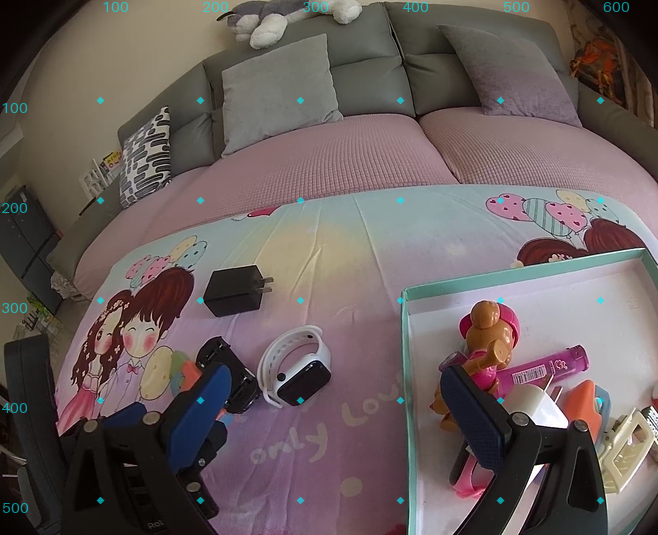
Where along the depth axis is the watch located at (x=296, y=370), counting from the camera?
About 152 mm
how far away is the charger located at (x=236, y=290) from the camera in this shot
About 220 mm
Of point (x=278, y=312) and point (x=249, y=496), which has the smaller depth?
Point (x=249, y=496)
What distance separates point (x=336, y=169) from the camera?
About 400 mm
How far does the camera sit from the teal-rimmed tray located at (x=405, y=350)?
About 142 mm
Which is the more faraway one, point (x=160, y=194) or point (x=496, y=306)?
Point (x=160, y=194)
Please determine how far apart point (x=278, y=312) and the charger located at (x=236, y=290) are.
About 44 mm
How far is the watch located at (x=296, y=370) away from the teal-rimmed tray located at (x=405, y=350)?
About 68 mm
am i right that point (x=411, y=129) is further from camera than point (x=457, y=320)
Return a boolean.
True
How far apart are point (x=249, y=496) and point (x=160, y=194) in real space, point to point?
About 1009 mm
